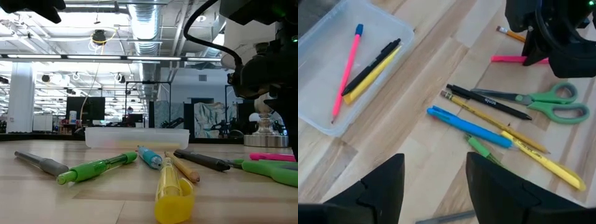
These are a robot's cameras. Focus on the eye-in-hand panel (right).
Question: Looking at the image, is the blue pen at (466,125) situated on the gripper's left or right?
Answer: right

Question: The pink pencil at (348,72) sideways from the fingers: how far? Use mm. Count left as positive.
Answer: 118

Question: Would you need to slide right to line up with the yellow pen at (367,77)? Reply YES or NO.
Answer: NO

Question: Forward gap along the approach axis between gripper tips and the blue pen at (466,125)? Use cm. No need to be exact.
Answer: 21

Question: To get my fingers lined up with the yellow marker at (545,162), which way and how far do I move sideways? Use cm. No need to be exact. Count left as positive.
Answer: -18

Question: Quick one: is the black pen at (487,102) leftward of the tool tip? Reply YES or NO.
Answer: NO

